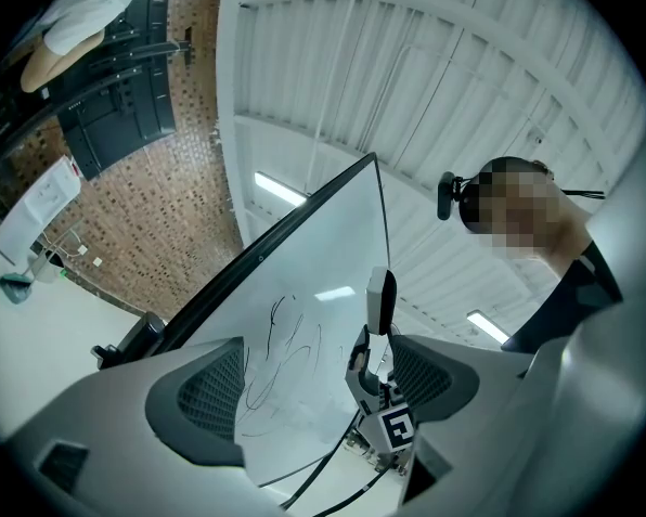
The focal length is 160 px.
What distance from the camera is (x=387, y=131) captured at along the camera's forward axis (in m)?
1.213

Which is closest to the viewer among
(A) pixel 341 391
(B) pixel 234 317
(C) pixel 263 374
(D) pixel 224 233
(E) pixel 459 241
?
(B) pixel 234 317

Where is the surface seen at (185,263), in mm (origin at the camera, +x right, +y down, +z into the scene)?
(-2263, 100, 2229)

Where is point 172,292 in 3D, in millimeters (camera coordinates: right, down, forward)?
(-2555, 588, 2173)

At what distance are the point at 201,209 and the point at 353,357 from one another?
9.037ft

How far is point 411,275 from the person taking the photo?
2276 millimetres

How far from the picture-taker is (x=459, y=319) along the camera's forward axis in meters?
2.287

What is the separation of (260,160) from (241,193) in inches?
30.89

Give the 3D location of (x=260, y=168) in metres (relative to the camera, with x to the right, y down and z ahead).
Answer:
(-0.970, -1.404, 2.256)

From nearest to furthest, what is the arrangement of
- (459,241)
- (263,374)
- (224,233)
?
(263,374)
(459,241)
(224,233)

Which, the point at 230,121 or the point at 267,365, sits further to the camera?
the point at 230,121

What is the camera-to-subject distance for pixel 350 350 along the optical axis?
453mm

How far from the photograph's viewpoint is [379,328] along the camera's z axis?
23.2 cm

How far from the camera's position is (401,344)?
72mm

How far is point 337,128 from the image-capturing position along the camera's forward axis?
1410mm

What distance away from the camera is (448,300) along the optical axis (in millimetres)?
2175

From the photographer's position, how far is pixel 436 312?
2.491m

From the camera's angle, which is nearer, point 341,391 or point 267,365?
point 267,365

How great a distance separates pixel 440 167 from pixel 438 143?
219 millimetres

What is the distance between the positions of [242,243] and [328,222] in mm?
3673

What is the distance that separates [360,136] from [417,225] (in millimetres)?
1157

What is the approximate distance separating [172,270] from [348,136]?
3045mm

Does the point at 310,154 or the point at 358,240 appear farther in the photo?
the point at 310,154
